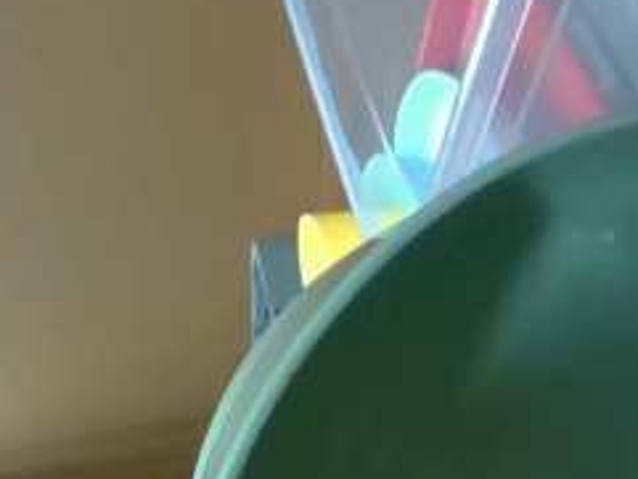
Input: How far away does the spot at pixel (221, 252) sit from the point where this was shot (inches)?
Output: Around 33.6in.
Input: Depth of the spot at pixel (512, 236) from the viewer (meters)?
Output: Approximately 0.115m.
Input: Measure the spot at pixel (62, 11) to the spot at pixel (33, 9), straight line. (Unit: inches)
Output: It's about 0.8in.
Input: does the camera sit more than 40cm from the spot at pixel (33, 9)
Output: Yes.
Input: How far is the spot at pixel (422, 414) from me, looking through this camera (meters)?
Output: Roughly 0.122m from the viewpoint.
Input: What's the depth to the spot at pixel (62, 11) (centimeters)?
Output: The depth is 62.2cm.
